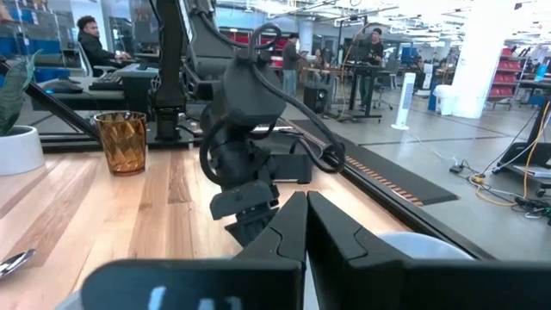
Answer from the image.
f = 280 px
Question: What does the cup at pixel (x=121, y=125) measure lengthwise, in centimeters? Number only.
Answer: 13.0

